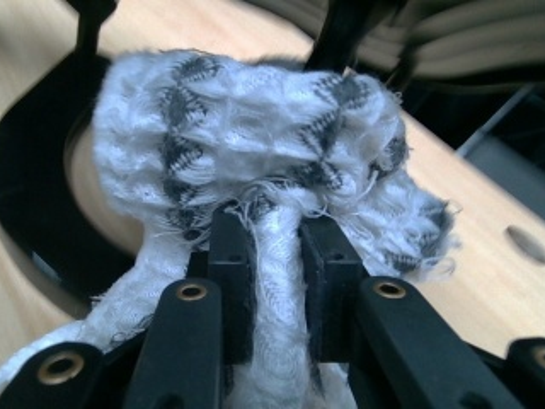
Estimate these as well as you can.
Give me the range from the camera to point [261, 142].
9.0 centimetres
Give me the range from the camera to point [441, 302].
28.4 centimetres
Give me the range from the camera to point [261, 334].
7.8 centimetres
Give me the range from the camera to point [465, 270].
32.7 centimetres
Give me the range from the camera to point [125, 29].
37.5 centimetres
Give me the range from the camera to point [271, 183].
9.3 centimetres
